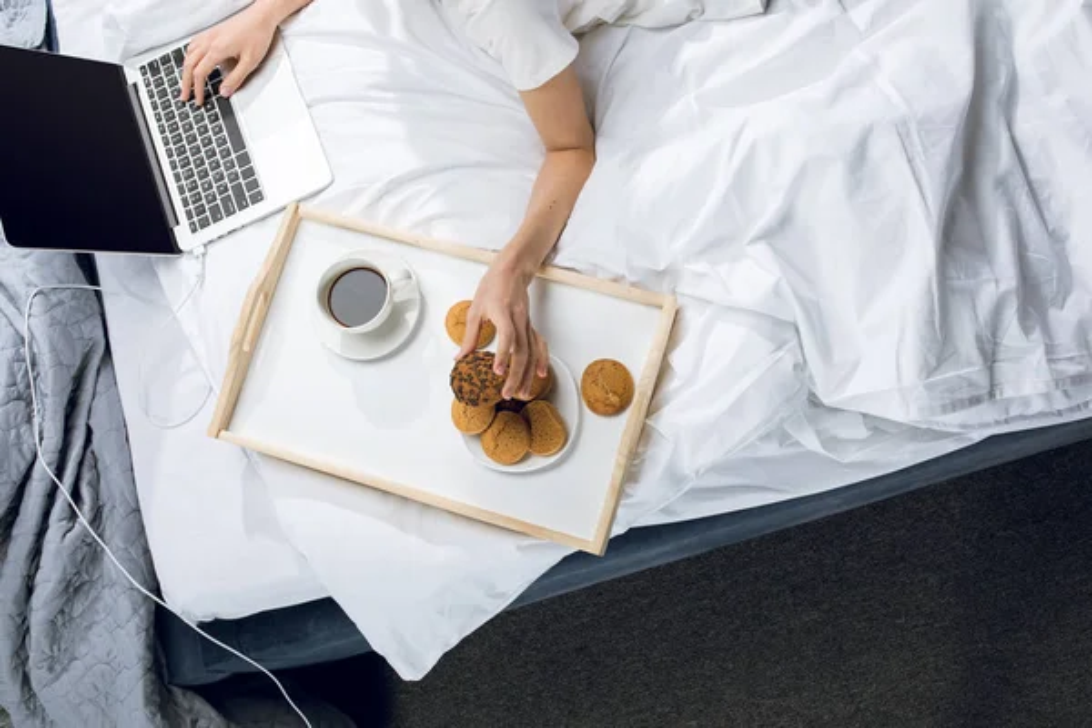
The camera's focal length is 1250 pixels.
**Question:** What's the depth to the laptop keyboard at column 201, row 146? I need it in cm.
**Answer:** 187.3 centimetres.

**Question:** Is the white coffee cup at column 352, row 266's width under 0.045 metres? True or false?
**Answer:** False.

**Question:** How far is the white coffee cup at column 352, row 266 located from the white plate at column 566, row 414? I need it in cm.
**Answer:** 35.0 centimetres.

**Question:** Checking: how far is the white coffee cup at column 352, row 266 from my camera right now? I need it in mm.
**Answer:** 1675 millimetres.

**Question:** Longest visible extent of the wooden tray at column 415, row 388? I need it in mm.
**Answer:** 574 millimetres.

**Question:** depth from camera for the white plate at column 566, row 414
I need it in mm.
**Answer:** 1665 millimetres.

